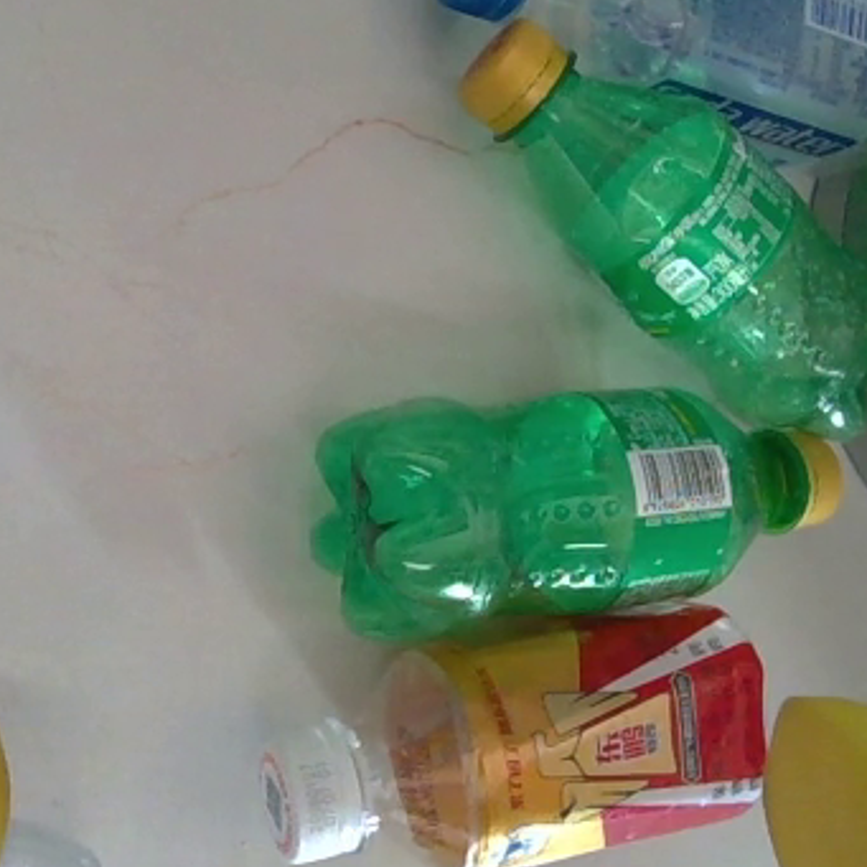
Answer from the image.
1. If this photo were printed as a transparency, would the green bottle @ 565,502 appear on the left or right when viewed face-up?
right
2. Would the horizontal pixel coordinate of the centre be smaller than that of the green bottle @ 565,502?
yes
